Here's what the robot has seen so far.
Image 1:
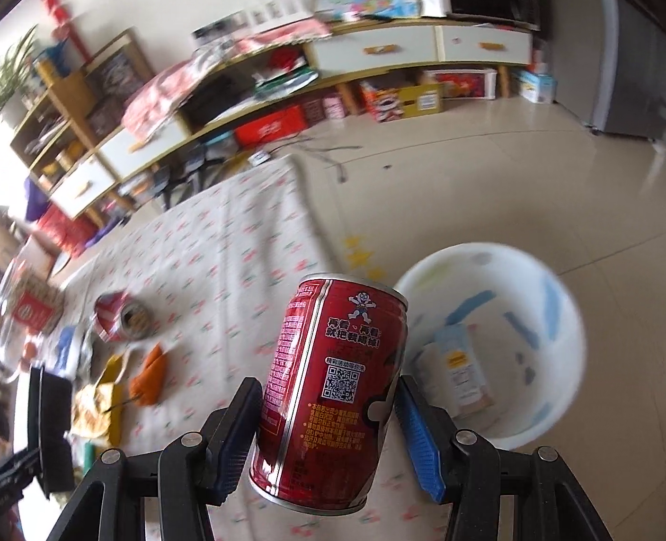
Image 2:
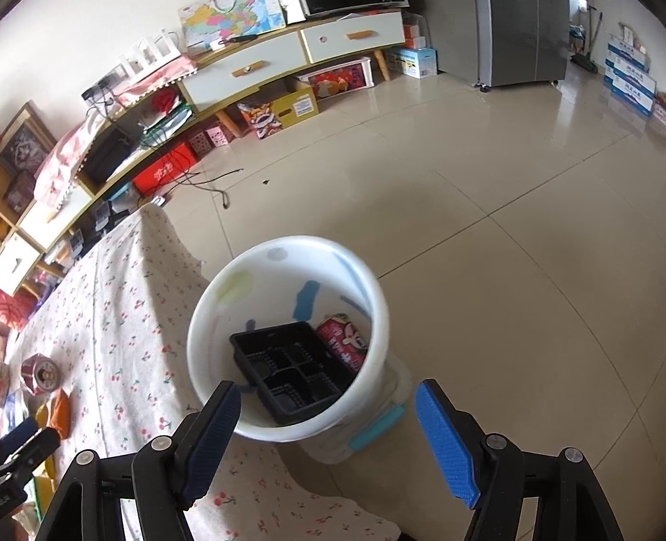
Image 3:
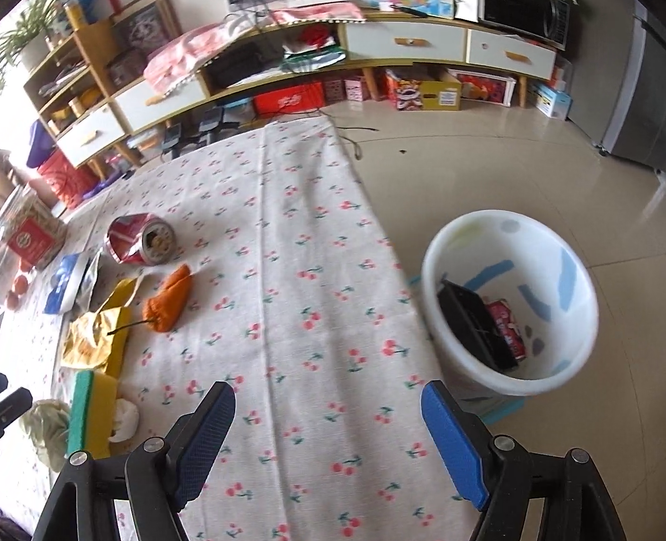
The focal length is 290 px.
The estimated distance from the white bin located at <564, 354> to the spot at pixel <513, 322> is 11.9 cm.
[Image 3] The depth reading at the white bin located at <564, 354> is 21.5 cm.
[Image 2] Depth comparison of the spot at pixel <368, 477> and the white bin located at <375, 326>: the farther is the spot at pixel <368, 477>.
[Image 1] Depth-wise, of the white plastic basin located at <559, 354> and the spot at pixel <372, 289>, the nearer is the spot at pixel <372, 289>.
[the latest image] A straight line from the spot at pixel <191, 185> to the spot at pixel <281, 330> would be 25.7 cm long.
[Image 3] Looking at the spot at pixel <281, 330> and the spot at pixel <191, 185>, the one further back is the spot at pixel <191, 185>.
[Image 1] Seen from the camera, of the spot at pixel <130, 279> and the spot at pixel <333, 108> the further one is the spot at pixel <333, 108>.
